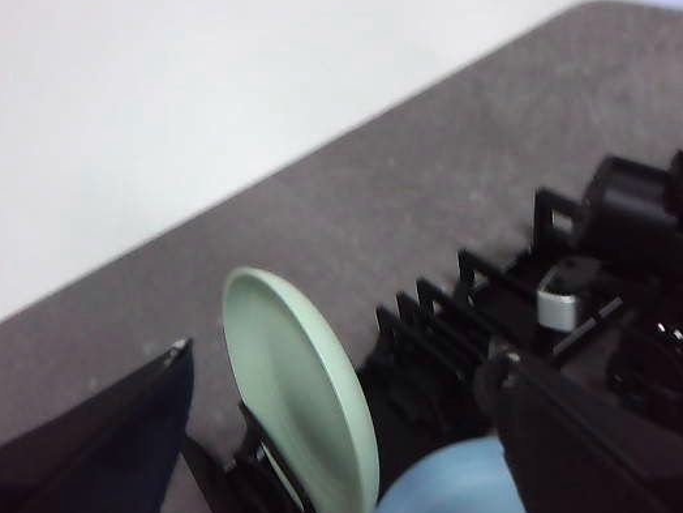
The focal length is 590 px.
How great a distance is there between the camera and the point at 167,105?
0.738 metres

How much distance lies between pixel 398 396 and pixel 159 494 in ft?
1.353

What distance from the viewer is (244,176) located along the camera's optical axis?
84.4 centimetres

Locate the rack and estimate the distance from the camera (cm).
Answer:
[434,332], 48.7 cm

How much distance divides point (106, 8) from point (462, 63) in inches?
22.04

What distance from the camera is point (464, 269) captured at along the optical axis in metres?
0.550

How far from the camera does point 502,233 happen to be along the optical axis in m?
0.657

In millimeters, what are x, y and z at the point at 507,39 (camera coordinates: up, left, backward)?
(369, -283, -1003)

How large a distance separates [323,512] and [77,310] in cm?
44.7

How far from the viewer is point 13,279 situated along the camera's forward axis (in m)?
0.733

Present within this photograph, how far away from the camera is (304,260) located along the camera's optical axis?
0.704 m

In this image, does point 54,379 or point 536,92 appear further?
point 536,92

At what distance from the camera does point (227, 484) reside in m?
0.473

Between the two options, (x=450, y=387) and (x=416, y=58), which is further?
(x=416, y=58)

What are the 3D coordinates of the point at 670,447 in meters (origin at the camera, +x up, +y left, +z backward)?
(-0.027, -0.047, -0.085)

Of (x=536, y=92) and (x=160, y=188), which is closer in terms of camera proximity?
(x=160, y=188)

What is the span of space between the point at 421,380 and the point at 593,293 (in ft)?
0.530

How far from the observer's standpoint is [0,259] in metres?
0.713
